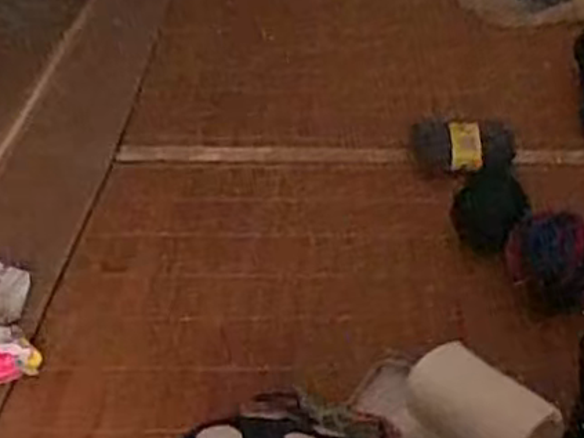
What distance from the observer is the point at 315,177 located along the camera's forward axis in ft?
2.96

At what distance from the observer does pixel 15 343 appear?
0.67m

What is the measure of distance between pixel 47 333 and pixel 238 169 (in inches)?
11.00

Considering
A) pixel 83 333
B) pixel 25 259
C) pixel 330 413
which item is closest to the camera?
pixel 330 413

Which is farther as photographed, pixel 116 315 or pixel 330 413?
pixel 116 315

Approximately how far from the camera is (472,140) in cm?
89.7

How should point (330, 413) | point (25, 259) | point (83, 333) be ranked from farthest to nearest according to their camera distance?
point (25, 259) → point (83, 333) → point (330, 413)

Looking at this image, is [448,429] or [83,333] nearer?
[448,429]

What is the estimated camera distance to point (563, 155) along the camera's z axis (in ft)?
3.08

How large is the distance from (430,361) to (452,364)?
0.01m

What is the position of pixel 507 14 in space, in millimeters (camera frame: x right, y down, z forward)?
(293, -279, 1193)

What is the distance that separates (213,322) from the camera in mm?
754

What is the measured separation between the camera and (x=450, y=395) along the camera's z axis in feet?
1.97

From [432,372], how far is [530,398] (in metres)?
0.07

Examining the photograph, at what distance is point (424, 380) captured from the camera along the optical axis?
0.61 m

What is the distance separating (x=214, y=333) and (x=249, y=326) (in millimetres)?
29

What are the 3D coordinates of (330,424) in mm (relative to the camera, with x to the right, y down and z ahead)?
(26, 135, 589)

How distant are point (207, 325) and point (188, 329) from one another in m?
0.02

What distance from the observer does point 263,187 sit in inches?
35.71

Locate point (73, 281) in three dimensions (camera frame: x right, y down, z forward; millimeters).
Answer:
(-179, 51, 756)

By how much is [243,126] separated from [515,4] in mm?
428

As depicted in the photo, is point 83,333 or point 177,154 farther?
point 177,154

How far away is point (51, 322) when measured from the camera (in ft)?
2.38
